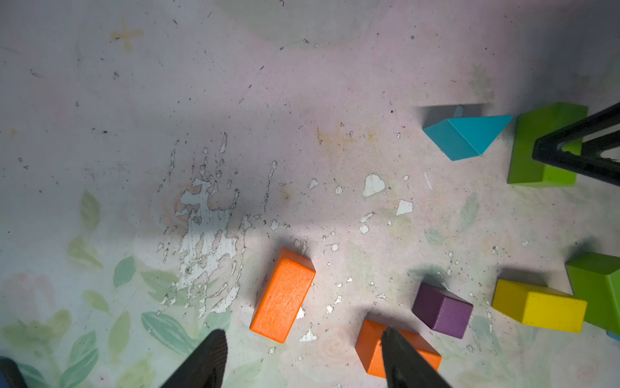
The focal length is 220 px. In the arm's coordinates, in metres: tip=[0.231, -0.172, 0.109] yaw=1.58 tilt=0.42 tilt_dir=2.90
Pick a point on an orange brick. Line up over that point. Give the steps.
Orange brick: pixel (284, 296)
Where the gripper would land: (295, 268)
Gap right in the picture ≈ -0.009 m
Gap up in the picture ≈ -0.019 m
Picture right, in the arm's axes = (cos(yaw), sin(yaw)) = (cos(1.58), sin(1.58)) = (-0.009, 1.000)
Picture up, in the arm's axes = (-sin(yaw), cos(yaw)) = (-1.000, -0.009)
Move = gap right · picture right + gap up · picture up = -0.009 · (-0.009, 1.000) + (-0.019) · (-1.000, -0.009) = (0.019, -0.009) m
Target = tip + move = (0.231, -0.172) + (0.019, -0.009) = (0.250, -0.181) m
Distance to move = √(0.019² + (-0.009)²) = 0.021 m
Already lined up (within 0.02 m)? 0.021 ≥ 0.02, so no
